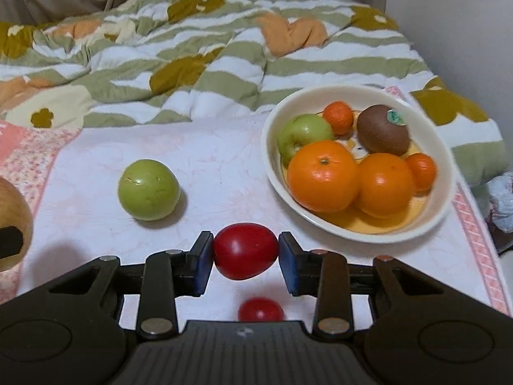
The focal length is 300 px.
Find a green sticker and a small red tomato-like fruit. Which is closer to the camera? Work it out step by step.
Green sticker: at (393, 116), depth: about 27.7 cm
Small red tomato-like fruit: at (245, 249), depth: about 12.7 cm
Depths: 12.7 < 27.7
Answer: small red tomato-like fruit
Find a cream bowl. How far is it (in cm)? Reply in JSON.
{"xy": [312, 100], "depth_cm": 32.9}
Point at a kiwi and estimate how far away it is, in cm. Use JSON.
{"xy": [377, 134], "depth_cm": 28.0}
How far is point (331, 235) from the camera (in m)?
0.253
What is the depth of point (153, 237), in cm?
26.0
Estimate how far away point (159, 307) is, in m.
0.066
